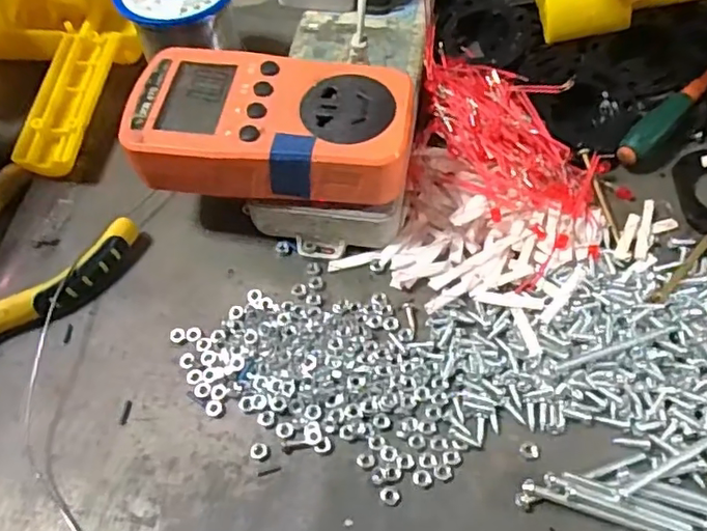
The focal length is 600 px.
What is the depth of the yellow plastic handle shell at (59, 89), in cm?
35.6
